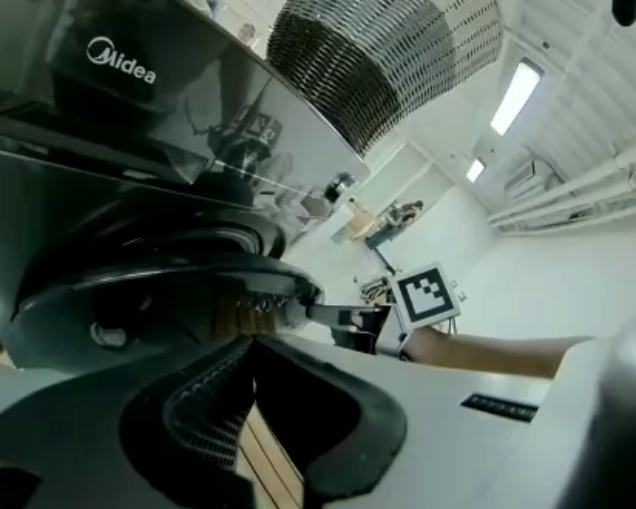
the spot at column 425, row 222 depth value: 4.92 metres
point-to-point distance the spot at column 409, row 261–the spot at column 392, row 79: 4.99 metres
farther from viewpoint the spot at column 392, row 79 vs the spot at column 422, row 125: The spot at column 422, row 125
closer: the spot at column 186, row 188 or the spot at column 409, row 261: The spot at column 186, row 188
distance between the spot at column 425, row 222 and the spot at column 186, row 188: 5.33 metres
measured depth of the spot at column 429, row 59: 0.34 metres
